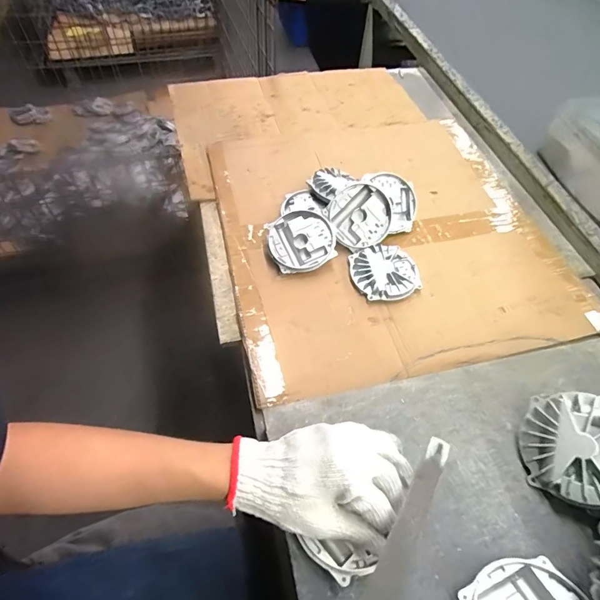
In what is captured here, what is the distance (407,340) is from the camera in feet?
1.972

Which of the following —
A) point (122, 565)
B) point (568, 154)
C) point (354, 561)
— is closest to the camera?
point (354, 561)

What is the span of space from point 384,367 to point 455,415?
0.128 metres

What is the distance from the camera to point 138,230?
1.482 metres

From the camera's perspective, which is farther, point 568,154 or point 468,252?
point 568,154

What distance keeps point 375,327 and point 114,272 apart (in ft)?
4.051

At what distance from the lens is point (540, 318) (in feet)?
2.065

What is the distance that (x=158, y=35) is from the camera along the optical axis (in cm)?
231.9

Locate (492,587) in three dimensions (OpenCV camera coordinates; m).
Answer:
(0.172, 0.256, 0.354)

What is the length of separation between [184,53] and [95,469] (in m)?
2.655

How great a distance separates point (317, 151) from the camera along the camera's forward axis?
828 mm

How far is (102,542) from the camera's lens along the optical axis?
18.84 inches

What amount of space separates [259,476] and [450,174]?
2.415 feet

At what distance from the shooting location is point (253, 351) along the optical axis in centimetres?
55.6

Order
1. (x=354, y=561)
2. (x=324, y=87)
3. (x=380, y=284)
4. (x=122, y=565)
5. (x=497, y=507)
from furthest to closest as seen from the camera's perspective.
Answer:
1. (x=324, y=87)
2. (x=380, y=284)
3. (x=122, y=565)
4. (x=497, y=507)
5. (x=354, y=561)

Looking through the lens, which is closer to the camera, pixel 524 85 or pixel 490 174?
pixel 490 174

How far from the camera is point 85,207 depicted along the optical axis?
4.520ft

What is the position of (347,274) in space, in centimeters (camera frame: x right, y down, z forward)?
(7.8, -4.2, 65.5)

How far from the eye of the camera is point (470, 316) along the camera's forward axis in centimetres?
63.5

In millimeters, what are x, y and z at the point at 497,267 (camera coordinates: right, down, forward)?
(344, -57, 690)

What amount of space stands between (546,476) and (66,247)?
5.106 feet

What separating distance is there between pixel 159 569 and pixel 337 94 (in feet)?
3.373

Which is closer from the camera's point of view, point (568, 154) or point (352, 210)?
point (352, 210)
